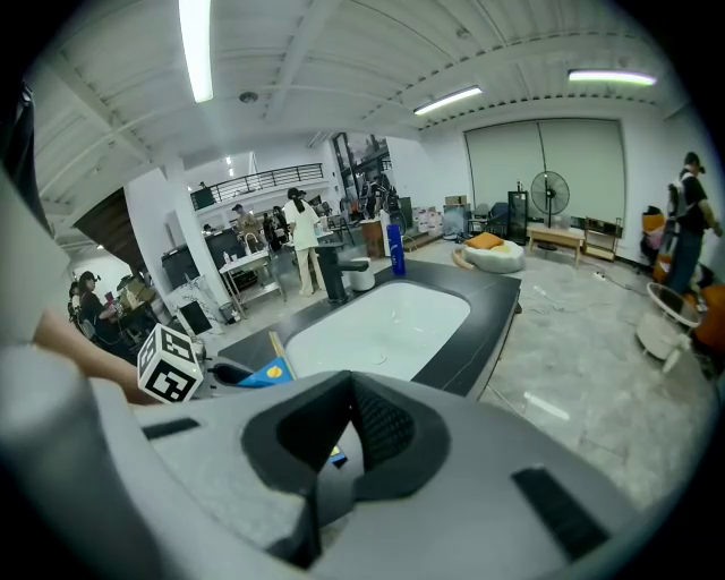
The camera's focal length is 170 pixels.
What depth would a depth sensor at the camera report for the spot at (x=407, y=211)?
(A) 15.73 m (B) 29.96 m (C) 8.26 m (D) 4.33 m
(D)
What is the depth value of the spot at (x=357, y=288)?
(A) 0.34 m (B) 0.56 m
(B)
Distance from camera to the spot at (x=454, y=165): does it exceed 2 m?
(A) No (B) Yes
(B)
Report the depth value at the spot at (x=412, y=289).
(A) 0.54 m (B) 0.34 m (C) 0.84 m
(A)
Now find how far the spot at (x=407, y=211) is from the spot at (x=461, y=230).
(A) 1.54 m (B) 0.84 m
(A)
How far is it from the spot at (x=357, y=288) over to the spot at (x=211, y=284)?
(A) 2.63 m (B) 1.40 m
(A)
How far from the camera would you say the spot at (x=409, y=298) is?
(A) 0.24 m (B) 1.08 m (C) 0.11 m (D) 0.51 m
(D)
